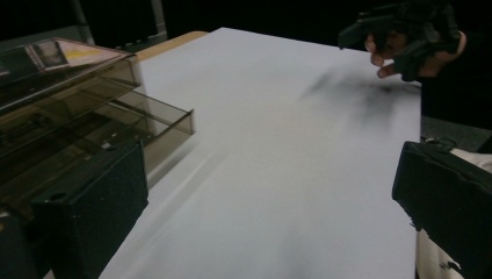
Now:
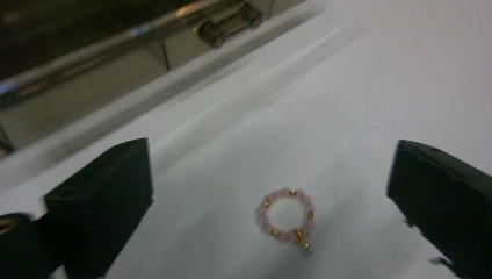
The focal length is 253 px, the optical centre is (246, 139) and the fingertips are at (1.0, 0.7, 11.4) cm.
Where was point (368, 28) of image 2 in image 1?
[227, 153]
